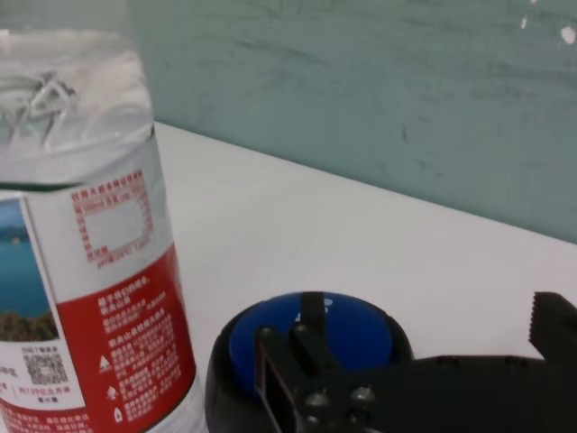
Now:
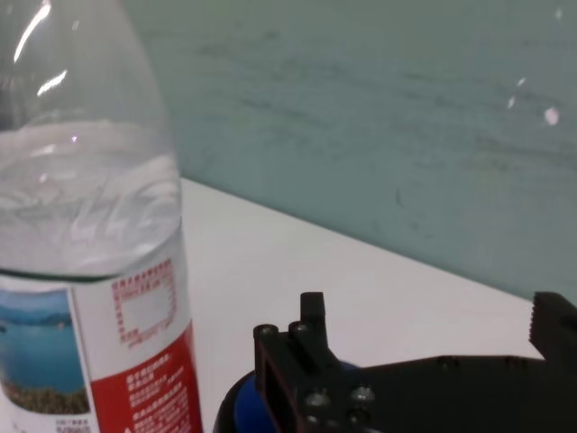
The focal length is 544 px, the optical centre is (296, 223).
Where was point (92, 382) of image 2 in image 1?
[58, 305]
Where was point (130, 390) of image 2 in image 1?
[103, 314]
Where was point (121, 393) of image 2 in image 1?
[92, 318]
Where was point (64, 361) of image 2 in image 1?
[25, 281]
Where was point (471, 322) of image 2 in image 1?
[481, 261]
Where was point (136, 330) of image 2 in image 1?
[105, 248]
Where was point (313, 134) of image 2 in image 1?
[313, 74]
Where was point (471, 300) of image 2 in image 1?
[481, 240]
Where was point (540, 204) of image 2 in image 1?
[555, 133]
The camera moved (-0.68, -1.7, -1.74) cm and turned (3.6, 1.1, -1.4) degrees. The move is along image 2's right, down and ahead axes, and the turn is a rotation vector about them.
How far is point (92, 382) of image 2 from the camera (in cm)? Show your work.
Same point in image 1: (58, 305)
Lens distortion: small
Corrected for the turn = (58, 305) rotated by (-3.6, -1.1, 1.4) degrees = (40, 335)
Shift in x = 40 - 92 = -52 px
Pixels from centre = 40 - 296 = -256 px
Depth = (focal length * move right - pixels from centre * move ahead) / shift = (544 * (-0.68) - (-256) * (-1.74)) / (-52) = (-369.92 - 445.44) / (-52) = -815.36 / (-52) = 15.7 cm
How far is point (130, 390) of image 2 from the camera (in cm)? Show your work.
Same point in image 1: (103, 314)
Lens distortion: small
Corrected for the turn = (103, 314) rotated by (-3.6, -1.1, 1.4) degrees = (86, 345)
Shift in y = 345 - 390 = -45 px
Pixels from centre = 345 - 223 = 122 px
Depth = (focal length * move down - pixels from centre * move ahead) / shift = (544 * (-1.7) - 122 * (-1.74)) / (-45) = (-924.8 - (-212.28)) / (-45) = -712.52 / (-45) = 15.8 cm
